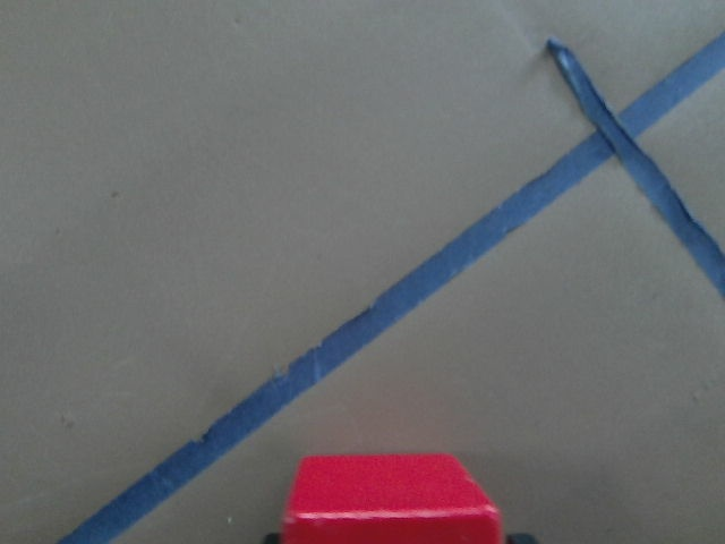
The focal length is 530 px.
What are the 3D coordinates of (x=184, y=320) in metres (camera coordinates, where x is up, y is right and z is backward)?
(-0.014, -0.056, -0.166)

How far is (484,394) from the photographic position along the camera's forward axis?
6.61 inches

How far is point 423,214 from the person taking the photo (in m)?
0.171

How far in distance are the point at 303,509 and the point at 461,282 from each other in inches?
3.30

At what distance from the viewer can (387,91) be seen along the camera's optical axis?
0.570ft

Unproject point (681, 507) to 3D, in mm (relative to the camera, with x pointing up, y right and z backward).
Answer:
(-74, 102, -167)

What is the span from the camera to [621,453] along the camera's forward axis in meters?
0.168

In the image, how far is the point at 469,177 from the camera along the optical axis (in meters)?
0.173

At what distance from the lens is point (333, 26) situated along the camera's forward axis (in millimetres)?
174

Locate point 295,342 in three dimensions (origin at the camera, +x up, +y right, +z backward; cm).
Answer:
(-2.1, -2.2, -16.7)

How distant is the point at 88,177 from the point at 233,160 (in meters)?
0.046

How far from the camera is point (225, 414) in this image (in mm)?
164

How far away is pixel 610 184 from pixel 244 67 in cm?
12.6

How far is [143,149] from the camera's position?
0.556ft

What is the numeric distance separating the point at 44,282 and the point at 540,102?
170 millimetres

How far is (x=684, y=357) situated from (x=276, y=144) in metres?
0.150

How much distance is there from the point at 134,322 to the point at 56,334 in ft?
0.080

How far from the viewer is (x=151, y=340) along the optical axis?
165 millimetres
